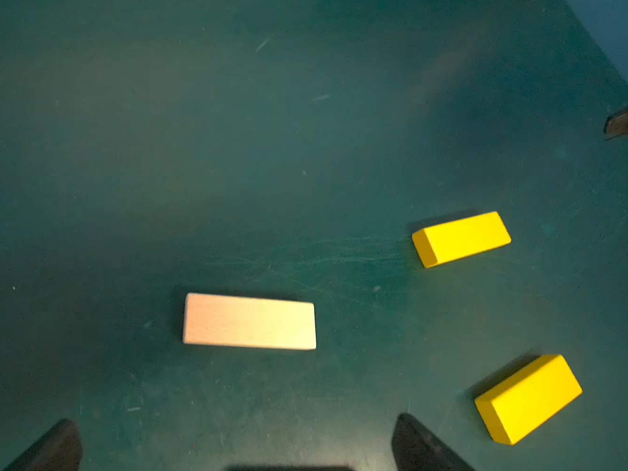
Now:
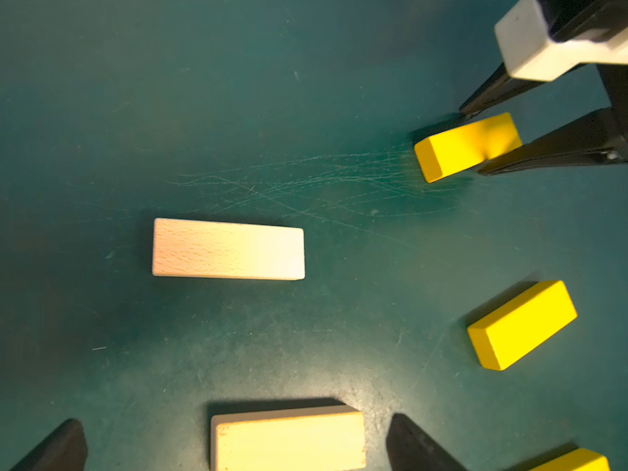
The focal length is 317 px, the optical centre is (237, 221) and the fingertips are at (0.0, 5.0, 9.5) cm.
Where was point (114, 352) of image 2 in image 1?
[146, 413]
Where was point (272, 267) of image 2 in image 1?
[287, 337]
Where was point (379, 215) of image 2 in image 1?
[382, 291]
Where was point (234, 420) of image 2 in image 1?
out of view
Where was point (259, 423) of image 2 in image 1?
out of view
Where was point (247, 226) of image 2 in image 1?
[265, 300]
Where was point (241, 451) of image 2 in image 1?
out of view
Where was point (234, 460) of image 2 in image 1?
out of view
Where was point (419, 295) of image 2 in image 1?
[424, 366]
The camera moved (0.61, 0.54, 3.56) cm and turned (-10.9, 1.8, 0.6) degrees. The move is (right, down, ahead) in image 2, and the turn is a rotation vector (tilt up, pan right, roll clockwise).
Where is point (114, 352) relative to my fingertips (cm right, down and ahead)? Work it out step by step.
In image 1: (146, 413)
Lens distortion: small
Corrected for the turn = (146, 413) rotated by (10.9, -1.8, -0.6) degrees = (145, 340)
Parallax in x = 145 - 114 = 31 px
Pixels from centre = 145 - 237 = -92 px
Depth = (focal length · move right - pixels from centre · move ahead) / parallax = (317 · 0.61 - (-92) · 3.56) / 31 = (193.37 - (-327.52)) / 31 = 520.89 / 31 = 16.8 cm
Right of the camera ≈ -6.5 cm
Down from the camera ≈ 6.5 cm
Offset = (right, down, depth) - fingertips = (-6.5, 6.5, 16.8) - (0.0, 5.0, 9.5) = (-6.5, 1.5, 7.3) cm
Between the fingers? no
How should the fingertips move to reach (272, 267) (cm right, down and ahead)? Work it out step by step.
In image 1: (287, 337)
Lens distortion: small
Corrected for the turn = (287, 337) rotated by (10.9, -1.8, -0.6) degrees = (275, 272)
Parallax in y = 272 - 267 = 5 px, too small to triangulate
Estimated depth ≈ 17.5 cm
Right of the camera = (x - centre x) · depth / focal length = (272 - 237) · 17.5 / 317 = 1.9 cm
Down from the camera = (y - centre y) · depth / focal length = (267 - 221) · 17.5 / 317 = 2.5 cm
Offset = (right, down, depth) - fingertips = (1.9, 2.5, 17.5) - (0.0, 5.0, 9.5) = (1.9, -2.5, 8.0) cm
Between the fingers? no
